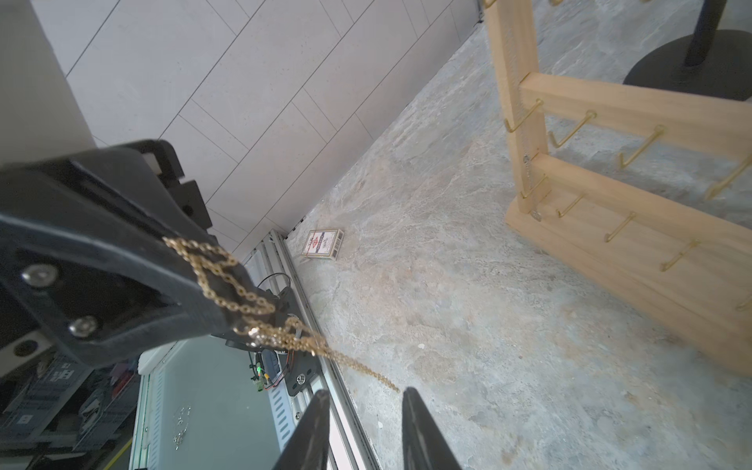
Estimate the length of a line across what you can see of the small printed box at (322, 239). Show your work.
Actual size ~ 6.3 cm
Edges: (321, 258), (323, 229)
Size in the image = sqrt((323 - 321)**2 + (258 - 229)**2) = 29 px
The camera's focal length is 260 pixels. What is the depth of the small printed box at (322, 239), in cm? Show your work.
Depth = focal length * actual size / size in the image = 260 * 6.3 / 29 = 56.5 cm
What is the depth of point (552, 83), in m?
0.20
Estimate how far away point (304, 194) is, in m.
0.72
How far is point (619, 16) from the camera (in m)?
0.41
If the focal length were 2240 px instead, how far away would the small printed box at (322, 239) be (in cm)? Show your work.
Depth = focal length * actual size / size in the image = 2240 * 6.3 / 29 = 486.6 cm
